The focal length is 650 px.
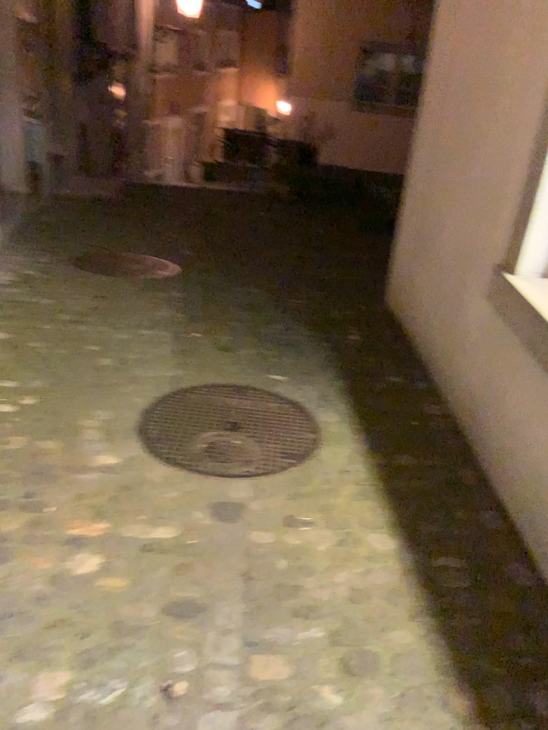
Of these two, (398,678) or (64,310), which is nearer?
(398,678)

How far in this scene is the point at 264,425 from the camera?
2561 mm

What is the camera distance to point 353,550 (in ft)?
6.27

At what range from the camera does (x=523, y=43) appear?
205cm

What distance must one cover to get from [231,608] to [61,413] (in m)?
1.16

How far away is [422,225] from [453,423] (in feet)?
3.38

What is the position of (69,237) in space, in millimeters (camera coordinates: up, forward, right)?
(978, 4932, -1561)

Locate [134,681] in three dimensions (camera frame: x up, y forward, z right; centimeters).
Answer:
(-70, 144, -31)

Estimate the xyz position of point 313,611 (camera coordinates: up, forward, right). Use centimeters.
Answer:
(-64, 168, 10)

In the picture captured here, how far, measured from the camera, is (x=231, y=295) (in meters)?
4.06

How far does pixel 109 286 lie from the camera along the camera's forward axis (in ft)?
12.9

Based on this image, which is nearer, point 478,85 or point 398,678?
point 398,678

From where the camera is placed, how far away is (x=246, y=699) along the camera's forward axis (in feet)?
4.65

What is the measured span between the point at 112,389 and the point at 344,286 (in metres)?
2.30

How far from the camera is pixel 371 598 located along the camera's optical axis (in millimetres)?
1734

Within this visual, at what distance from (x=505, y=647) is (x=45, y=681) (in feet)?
3.58

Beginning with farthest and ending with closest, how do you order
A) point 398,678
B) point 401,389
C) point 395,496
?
point 401,389
point 395,496
point 398,678

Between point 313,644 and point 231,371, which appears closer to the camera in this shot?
point 313,644

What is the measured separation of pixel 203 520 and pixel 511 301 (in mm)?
1162

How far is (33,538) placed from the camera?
5.97 ft

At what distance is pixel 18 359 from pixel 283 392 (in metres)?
1.17

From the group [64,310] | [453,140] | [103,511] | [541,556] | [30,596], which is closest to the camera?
[30,596]

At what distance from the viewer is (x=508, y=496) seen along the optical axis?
78.0 inches
